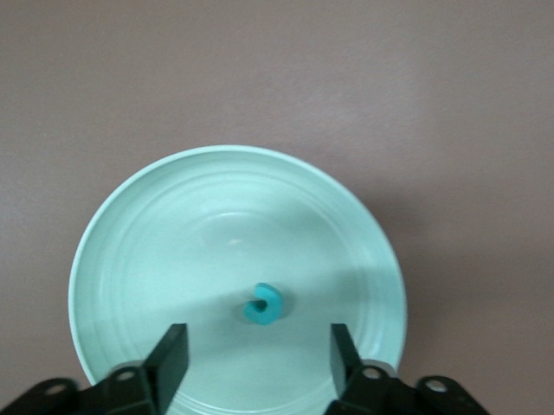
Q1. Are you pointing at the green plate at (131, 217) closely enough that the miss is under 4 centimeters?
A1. No

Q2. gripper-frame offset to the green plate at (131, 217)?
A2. Left: 7.9 centimeters / up: 5.5 centimeters / forward: 4.2 centimeters

